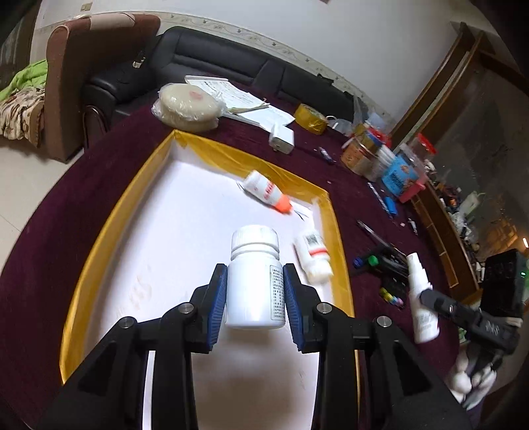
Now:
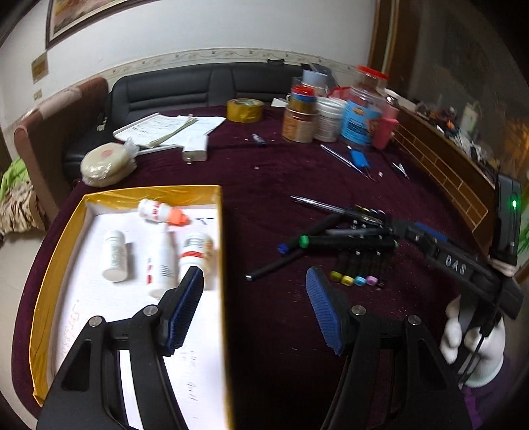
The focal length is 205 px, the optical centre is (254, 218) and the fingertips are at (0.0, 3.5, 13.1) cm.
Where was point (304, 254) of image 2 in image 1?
[366, 270]
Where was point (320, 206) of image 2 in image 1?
[373, 236]
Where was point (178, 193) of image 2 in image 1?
[288, 180]
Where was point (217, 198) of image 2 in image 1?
[323, 202]
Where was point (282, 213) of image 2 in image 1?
[349, 231]
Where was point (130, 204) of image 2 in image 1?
[231, 168]
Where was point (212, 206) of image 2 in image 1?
[308, 206]
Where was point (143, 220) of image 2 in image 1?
[242, 190]
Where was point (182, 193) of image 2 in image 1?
[292, 182]
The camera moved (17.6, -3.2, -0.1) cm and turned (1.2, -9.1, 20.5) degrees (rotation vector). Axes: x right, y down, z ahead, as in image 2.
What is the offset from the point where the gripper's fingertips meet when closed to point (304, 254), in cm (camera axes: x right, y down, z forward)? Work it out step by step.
Same point in image 1: (366, 270)
Lens distortion: too large to triangulate
Estimated depth: about 25.4 cm
Right of the camera: about 6.4 cm
Down from the camera: about 4.7 cm
From the fingertips = (right, down, depth) - fingertips = (6.4, 4.7, 25.4) - (0.0, 3.5, 13.1) = (6.4, 1.2, 12.3) cm
If I closed now, would that point be between the fingertips? no
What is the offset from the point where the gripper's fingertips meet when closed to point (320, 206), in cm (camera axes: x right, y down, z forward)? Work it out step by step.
Same point in image 1: (373, 236)
Lens distortion: too large to triangulate
Estimated depth: about 30.7 cm
Right of the camera: about 10.4 cm
Down from the camera: about -1.8 cm
From the fingertips = (right, down, depth) - fingertips = (10.4, -1.8, 30.7) - (0.0, 3.5, 13.1) = (10.4, -5.3, 17.6) cm
If I closed now, would that point be between the fingertips? no
